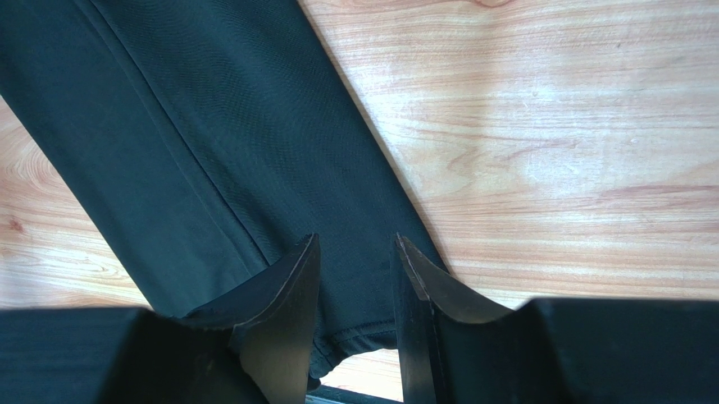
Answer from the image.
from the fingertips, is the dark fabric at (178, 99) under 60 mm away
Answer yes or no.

no

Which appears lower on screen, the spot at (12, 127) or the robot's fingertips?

the robot's fingertips

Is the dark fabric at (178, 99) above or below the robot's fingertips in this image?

above

